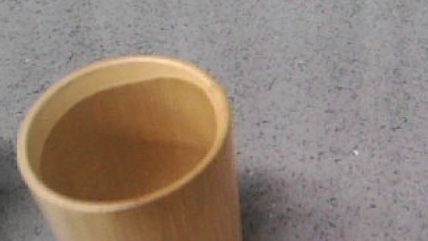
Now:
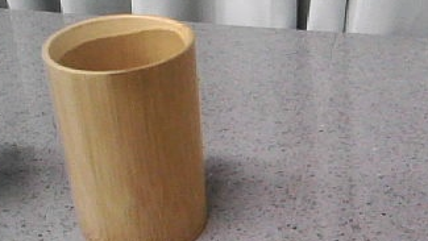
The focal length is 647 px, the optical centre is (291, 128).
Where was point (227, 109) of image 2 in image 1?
[266, 85]
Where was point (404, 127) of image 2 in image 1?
out of view
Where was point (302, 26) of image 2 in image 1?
out of view
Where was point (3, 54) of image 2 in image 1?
out of view
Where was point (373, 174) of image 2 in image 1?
out of view
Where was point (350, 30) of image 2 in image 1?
out of view
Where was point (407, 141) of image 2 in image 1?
out of view
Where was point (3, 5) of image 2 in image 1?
out of view
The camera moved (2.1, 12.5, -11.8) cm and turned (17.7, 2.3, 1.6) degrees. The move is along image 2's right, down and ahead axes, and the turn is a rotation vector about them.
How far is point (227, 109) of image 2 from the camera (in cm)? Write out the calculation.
In image 1: (266, 85)
Lens distortion: small
Corrected for the turn = (266, 85) rotated by (-17.7, -2.3, -1.6) degrees = (240, 289)
Parallax in y = 289 - 109 = 180 px
Pixels from centre = 289 - 128 = 161 px
Depth = (focal length * move down - pixels from centre * move ahead) / parallax = (647 * 12.5 - 161 * (-11.8)) / 180 = (8087.5 - (-1899.8)) / 180 = 9987.3 / 180 = 55.5 cm
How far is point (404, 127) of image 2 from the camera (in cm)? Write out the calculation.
In image 1: out of view, so can't triangulate
Depth by eye ~ 53.3 cm
